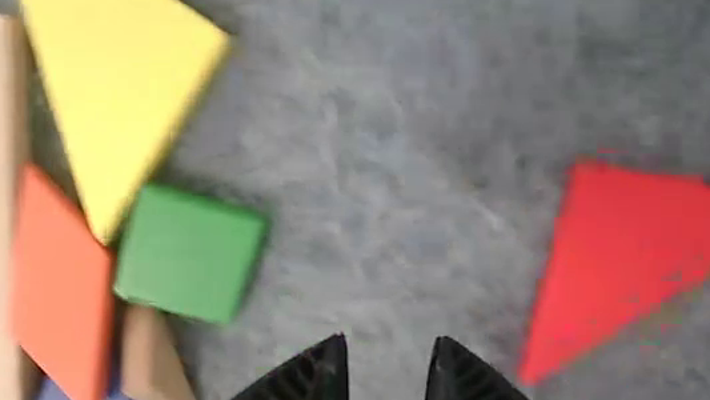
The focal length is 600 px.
Is the green square at (191, 251) too wide to be grasped by fingers that can open only to 7 centimetres? No
Does the green square at (191, 251) appear to the left or to the right of the red triangle at (637, 254) in the frame? left
